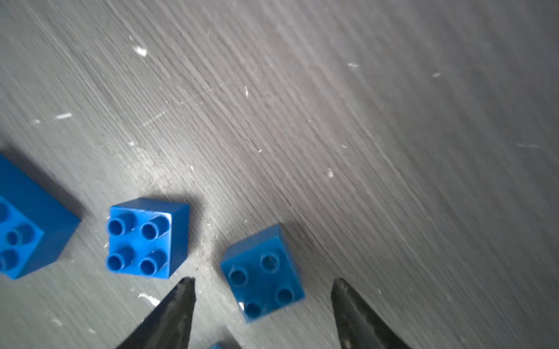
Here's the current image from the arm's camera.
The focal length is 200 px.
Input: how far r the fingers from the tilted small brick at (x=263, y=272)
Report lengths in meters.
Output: My estimate: 0.012 m.
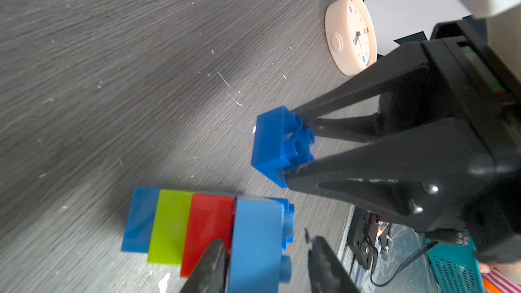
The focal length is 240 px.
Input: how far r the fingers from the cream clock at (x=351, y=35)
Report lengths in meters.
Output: My estimate: 0.343 m.
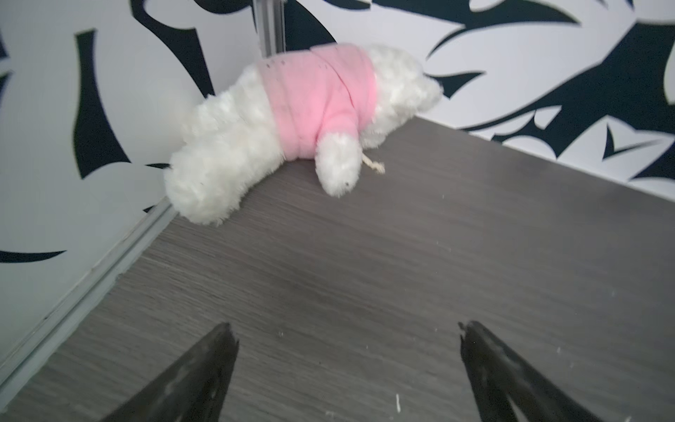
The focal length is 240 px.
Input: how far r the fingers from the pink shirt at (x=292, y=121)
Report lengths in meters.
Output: My estimate: 0.195 m.
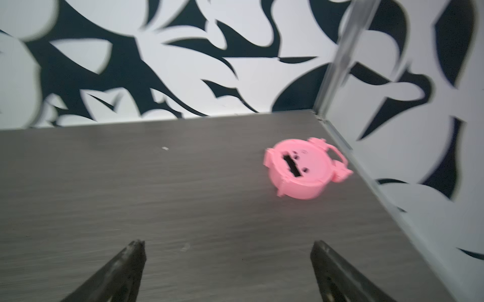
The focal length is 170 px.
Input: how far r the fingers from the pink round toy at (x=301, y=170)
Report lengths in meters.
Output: My estimate: 0.219 m.
